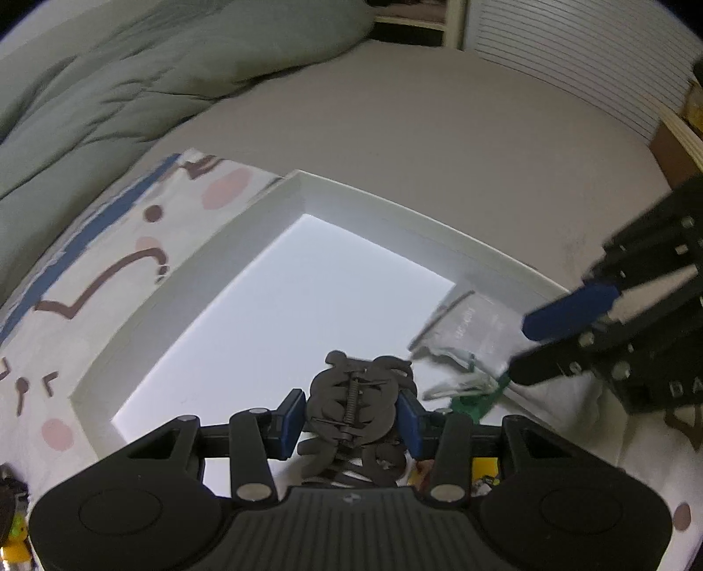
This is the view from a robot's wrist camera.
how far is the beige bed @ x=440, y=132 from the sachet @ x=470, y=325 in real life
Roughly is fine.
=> 37 centimetres
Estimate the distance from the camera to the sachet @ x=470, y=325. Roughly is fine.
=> 21 centimetres
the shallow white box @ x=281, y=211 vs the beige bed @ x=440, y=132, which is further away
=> the beige bed
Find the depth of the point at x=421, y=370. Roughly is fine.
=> 22 centimetres
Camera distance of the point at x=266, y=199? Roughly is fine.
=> 26 centimetres
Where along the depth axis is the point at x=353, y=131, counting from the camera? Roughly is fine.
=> 44 centimetres
